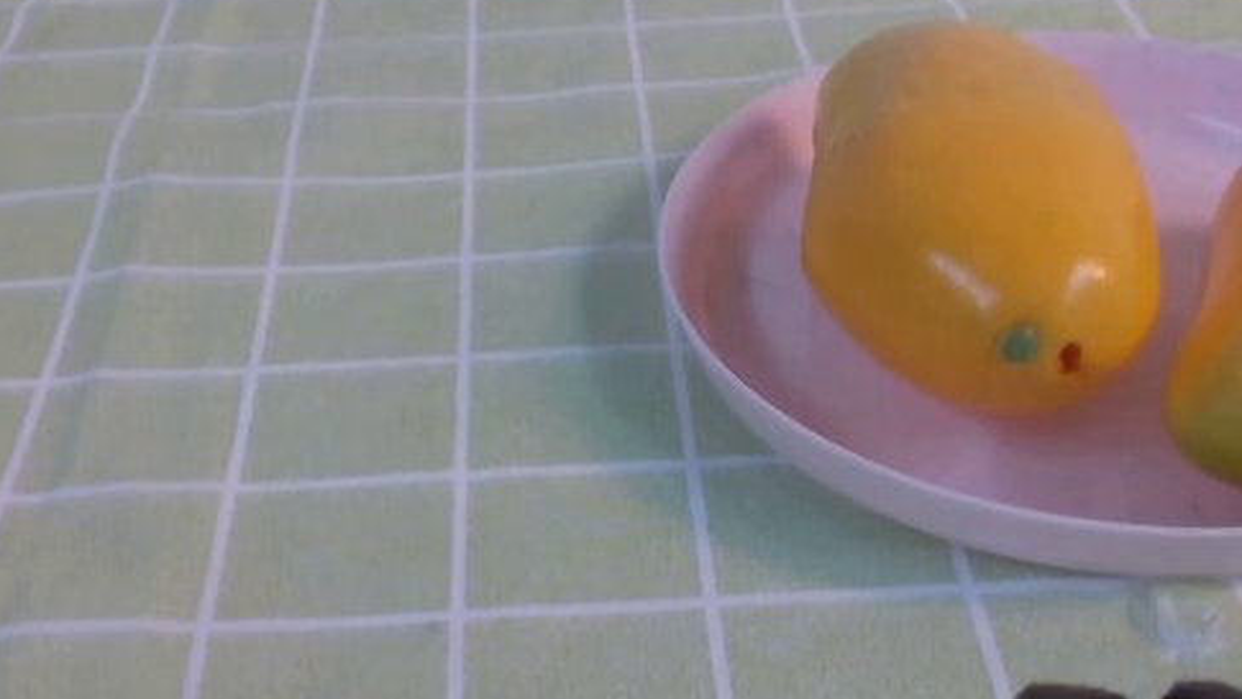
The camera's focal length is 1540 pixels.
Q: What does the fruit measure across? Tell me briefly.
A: I'd say 6.7 cm.
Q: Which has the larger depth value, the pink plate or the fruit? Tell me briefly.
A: The pink plate sits farther back.
